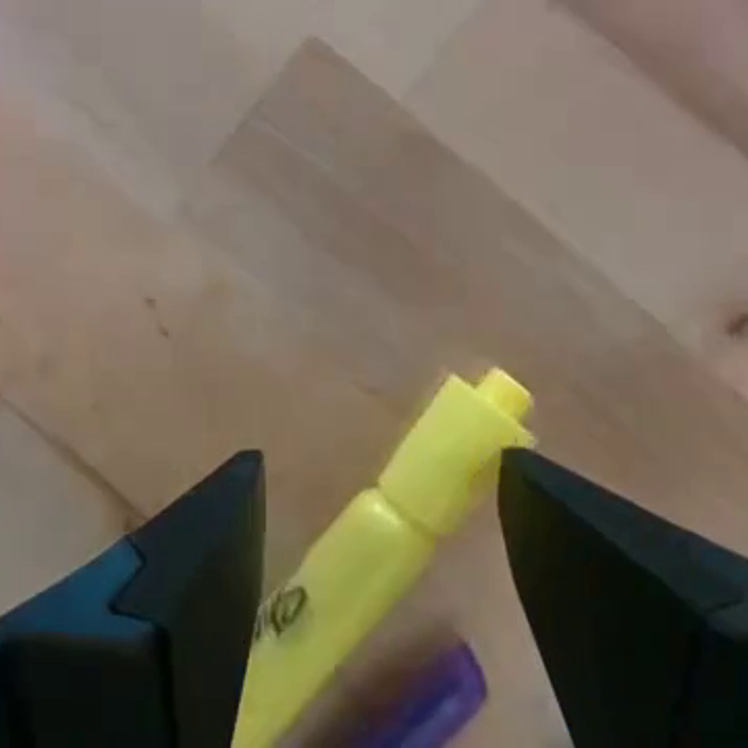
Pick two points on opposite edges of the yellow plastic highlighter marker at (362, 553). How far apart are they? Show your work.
Physical size ≈ 1.8 cm
Edges: (329, 525), (406, 590)
Size in pixels = √((406 - 329)² + (590 - 525)²) = 101 px
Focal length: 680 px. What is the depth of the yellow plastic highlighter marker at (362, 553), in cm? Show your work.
Distance = focal length × physical size / size in pixels = 680 × 1.8 / 101 = 12.1 cm
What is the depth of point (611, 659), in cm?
7.4
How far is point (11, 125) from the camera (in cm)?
12.4
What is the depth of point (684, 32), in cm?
12.0
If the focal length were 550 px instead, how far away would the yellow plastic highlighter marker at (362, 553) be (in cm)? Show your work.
Distance = focal length × physical size / size in pixels = 550 × 1.8 / 101 = 9.8 cm
